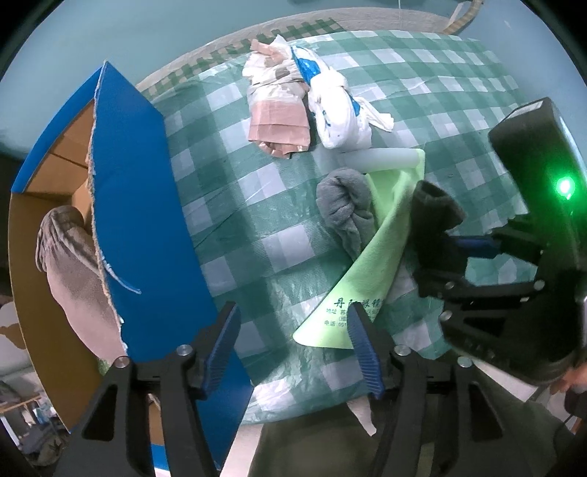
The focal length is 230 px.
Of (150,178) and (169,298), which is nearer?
(169,298)

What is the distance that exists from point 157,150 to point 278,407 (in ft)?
0.88

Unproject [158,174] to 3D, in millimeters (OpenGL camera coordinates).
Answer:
(-114, 61, -160)

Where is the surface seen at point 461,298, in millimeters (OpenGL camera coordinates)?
(99, -30, -102)

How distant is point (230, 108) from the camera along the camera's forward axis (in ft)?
0.63

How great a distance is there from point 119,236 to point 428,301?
23.4cm

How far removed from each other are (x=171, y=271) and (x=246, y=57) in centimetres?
25.2

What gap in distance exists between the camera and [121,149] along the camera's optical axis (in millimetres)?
109

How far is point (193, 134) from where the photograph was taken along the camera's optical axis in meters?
0.19

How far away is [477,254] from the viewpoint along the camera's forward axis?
0.419 ft

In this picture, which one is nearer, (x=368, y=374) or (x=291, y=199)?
(x=368, y=374)

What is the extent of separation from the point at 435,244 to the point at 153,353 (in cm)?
18.7

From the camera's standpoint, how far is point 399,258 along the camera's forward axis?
0.16 m

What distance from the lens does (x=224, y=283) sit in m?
0.18

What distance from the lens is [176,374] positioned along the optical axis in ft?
0.20

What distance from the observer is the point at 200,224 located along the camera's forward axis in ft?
0.62

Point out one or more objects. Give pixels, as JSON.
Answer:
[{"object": "box", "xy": [29, 257]}]

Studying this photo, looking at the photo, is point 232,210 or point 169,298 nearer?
point 169,298
